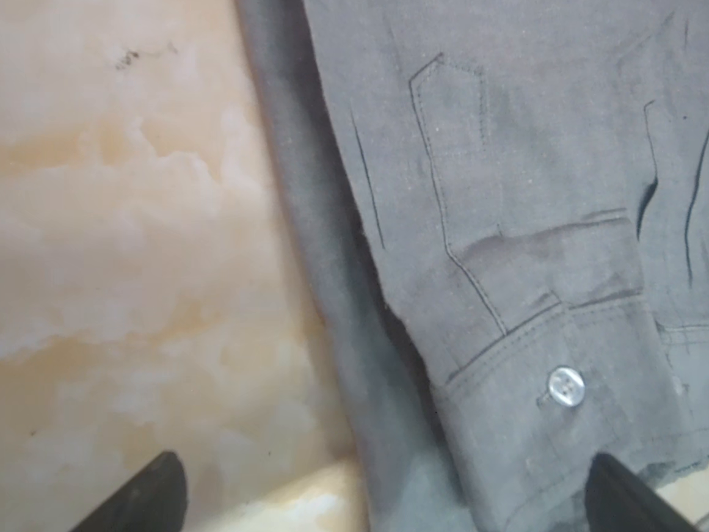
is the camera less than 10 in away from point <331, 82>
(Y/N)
Y
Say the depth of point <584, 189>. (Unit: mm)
155
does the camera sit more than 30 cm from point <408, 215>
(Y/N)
N
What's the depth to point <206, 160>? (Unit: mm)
126
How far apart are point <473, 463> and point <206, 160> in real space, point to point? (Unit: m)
0.12
